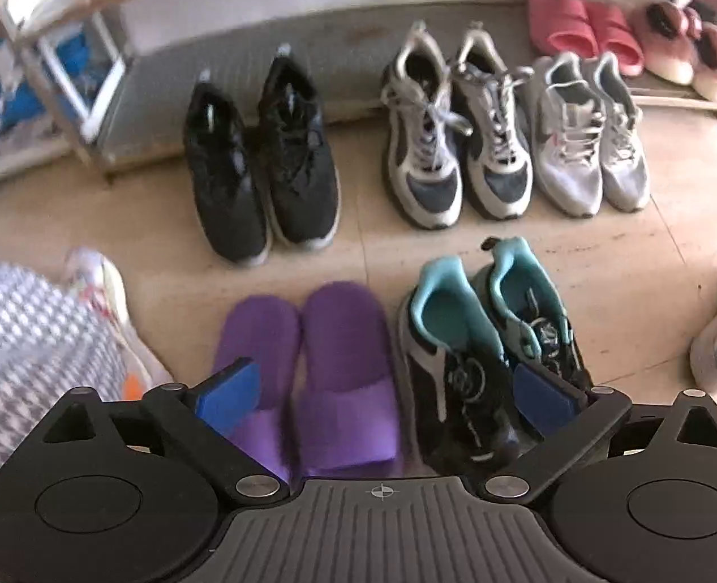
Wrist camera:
**What distance separates the spot at (570,153) from the camera in cm?**
Around 49 cm.

**How far from the camera would you say the spot at (711,180) is in cm?**
Maybe 53 cm.

**I want to know how far the spot at (585,9) is from the camera. [cm]**
It's 57 cm away.

**Which lies at a shorter distance from the camera: the spot at (592,69) or the spot at (159,67)?**
The spot at (592,69) is closer.

